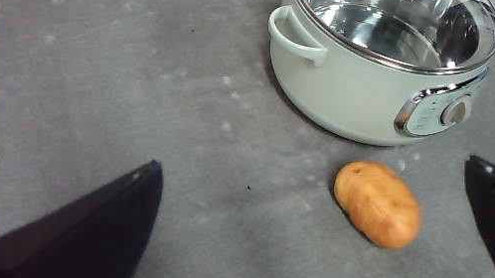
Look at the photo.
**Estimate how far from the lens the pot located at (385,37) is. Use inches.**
23.6 inches or so.

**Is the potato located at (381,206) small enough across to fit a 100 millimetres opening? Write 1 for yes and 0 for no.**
1

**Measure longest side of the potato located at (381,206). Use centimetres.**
It comes to about 9.1 centimetres.

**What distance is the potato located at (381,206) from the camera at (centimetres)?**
The potato located at (381,206) sits about 41.2 centimetres away.

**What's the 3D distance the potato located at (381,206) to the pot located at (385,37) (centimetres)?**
Somewhere around 25.6 centimetres.

